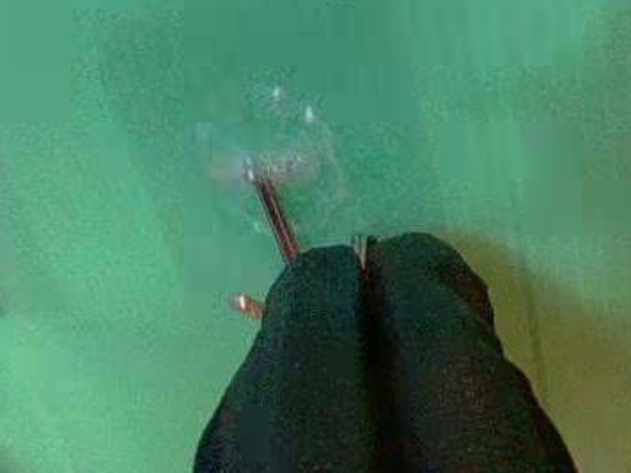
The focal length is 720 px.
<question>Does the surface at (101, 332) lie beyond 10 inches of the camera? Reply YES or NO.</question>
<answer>NO.</answer>
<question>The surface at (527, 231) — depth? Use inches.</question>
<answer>4.0 inches.</answer>
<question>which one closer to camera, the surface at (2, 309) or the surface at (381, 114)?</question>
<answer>The surface at (381, 114).</answer>
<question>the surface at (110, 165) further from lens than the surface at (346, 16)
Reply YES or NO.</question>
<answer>YES.</answer>
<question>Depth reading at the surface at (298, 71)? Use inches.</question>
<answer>4.1 inches.</answer>
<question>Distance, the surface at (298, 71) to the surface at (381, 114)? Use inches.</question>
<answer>0.5 inches.</answer>
